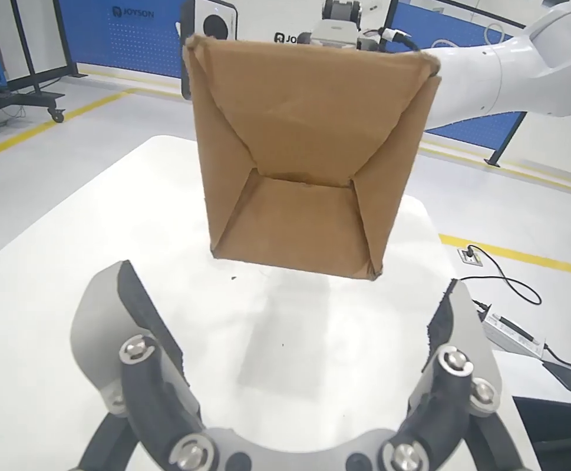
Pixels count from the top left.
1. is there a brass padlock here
no
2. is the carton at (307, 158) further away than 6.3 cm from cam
yes
